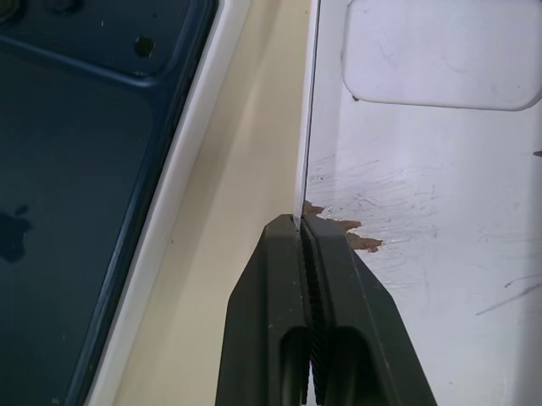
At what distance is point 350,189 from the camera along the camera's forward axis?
4.49 inches

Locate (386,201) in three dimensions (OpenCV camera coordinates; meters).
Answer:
(0.041, 0.000, 0.114)

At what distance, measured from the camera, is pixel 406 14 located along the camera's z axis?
0.119 metres

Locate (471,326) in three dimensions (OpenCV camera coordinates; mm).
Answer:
(69, 42, 111)

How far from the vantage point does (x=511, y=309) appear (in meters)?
0.112

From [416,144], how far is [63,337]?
132mm

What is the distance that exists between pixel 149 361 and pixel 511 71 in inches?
6.89

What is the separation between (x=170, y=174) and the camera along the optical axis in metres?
0.112

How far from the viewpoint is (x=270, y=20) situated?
131 mm

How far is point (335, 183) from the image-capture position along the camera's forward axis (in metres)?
0.114

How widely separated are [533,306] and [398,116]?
0.261 ft

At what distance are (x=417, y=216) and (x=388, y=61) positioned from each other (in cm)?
5.5

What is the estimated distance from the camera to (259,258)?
7.4 centimetres

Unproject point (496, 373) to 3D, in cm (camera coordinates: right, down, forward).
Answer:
(7.7, 5.7, 11.1)

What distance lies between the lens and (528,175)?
0.115 metres

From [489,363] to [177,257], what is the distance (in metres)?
0.117

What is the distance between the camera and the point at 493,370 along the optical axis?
4.35 inches
